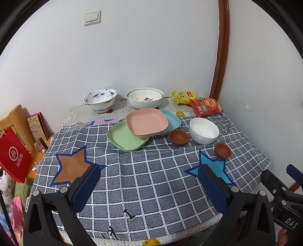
Please tell me the depth of the spot at pixel column 129, row 204 as seen from the camera. Give it in inches. Round it. Just the number.
10
Is the pink plate seen at column 147, row 122 less than 20 in from the camera? Write 1 for yes and 0 for no.
1
For this image, determine the depth of the blue plate seen at column 173, row 119. Give it in inches. Round it. Just the number.
20
What is the true 3D distance from the pink plate seen at column 147, row 122 to the spot at pixel column 118, row 112, in inches? Round it. Just the number.
8
I'm trying to tell which is farther from the camera, the large white bowl seen at column 144, row 97 or the green plate seen at column 124, row 139.
large white bowl
